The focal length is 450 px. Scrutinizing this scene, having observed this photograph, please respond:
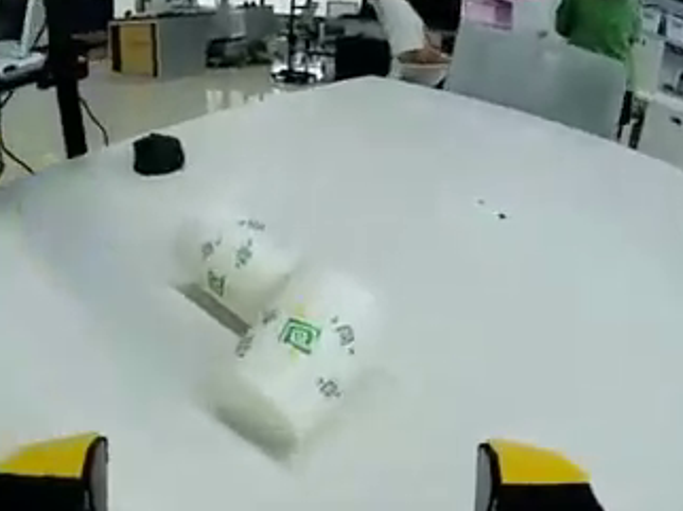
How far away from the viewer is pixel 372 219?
0.434 meters

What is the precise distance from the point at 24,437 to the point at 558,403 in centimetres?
31.6

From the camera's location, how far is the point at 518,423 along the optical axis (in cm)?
23.7

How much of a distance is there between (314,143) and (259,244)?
0.376 meters

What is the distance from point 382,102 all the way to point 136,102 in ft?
11.224

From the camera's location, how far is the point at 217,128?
2.128 feet

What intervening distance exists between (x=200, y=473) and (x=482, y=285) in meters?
0.256

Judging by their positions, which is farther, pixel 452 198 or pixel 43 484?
pixel 452 198

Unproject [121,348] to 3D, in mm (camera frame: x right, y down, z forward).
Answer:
(-138, 62, 257)

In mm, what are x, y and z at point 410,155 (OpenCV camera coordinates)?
(96, -134, 597)

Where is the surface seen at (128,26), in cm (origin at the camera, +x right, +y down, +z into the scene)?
(-235.7, -259.7, 415.9)

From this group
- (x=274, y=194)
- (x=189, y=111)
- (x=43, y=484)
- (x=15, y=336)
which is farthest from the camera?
(x=189, y=111)

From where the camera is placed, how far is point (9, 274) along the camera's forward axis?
0.301m

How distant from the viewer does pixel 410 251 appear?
1.281ft

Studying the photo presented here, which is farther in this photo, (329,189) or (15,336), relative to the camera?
(329,189)

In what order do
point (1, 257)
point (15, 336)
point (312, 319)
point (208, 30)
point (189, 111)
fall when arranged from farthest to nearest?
point (208, 30) → point (189, 111) → point (1, 257) → point (15, 336) → point (312, 319)

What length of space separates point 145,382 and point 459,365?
0.634 ft

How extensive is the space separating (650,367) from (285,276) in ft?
0.925

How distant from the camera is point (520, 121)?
2.791ft

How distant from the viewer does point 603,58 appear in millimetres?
809

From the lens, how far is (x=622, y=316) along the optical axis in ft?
1.077

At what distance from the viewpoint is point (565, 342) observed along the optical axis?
30.0cm

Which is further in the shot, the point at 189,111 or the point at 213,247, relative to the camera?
the point at 189,111
